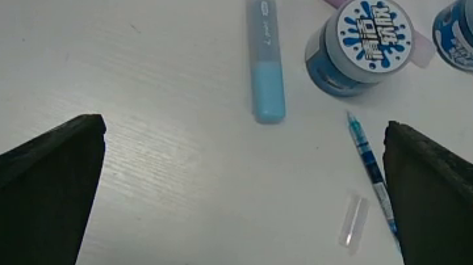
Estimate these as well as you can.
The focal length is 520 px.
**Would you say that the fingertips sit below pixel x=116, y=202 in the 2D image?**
No.

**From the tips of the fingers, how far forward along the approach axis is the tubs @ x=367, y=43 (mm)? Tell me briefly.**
Depth-wise, along the approach, the tubs @ x=367, y=43 lies in front of the fingers by 169mm.

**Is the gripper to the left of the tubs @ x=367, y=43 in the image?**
yes

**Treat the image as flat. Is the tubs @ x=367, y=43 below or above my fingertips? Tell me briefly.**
In the image, the tubs @ x=367, y=43 is above the fingertips.

